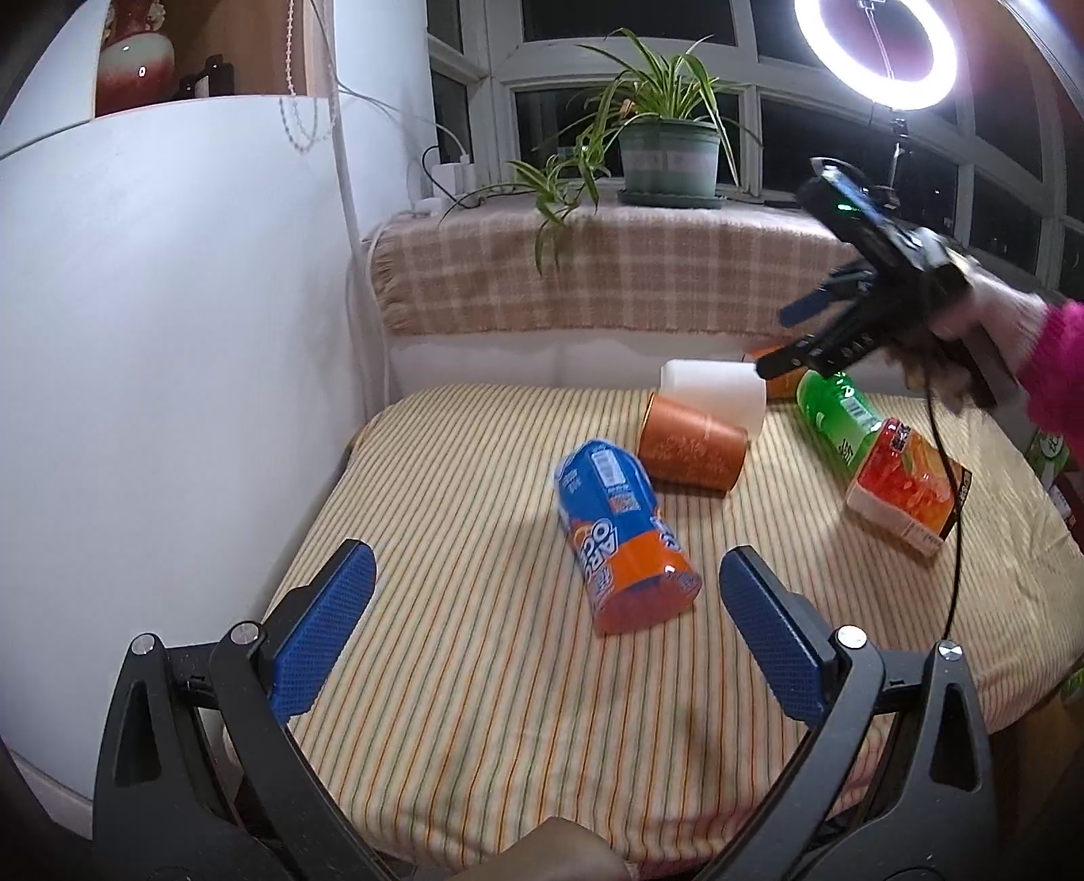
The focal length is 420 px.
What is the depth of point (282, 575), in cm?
33.3
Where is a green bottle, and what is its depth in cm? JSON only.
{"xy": [830, 402], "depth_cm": 33.1}
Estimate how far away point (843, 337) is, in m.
0.196
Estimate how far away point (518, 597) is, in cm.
25.8
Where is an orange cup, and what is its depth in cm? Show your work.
Pixel: (686, 448)
Edge pixels: (681, 483), (701, 412)
Size in the image = √((701 - 681)² + (483 - 412)²) = 74 px
Real size ≈ 5.6 cm
Distance from the camera = focal length · real size / size in the image = 420 · 5.6 / 74 = 31.8 cm
